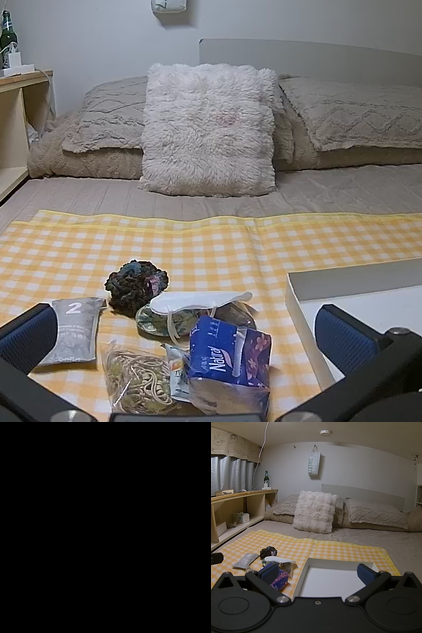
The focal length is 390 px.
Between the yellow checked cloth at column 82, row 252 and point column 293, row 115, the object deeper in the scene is point column 293, row 115.
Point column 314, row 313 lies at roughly 21 inches from the camera.
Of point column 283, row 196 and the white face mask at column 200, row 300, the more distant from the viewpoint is point column 283, row 196.
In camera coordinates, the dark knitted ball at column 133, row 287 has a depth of 21 inches.
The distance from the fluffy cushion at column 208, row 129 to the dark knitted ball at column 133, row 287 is 22 inches.
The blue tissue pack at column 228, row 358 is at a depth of 15 inches.
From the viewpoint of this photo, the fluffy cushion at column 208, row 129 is 39 inches away.
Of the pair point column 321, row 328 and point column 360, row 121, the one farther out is point column 360, row 121.
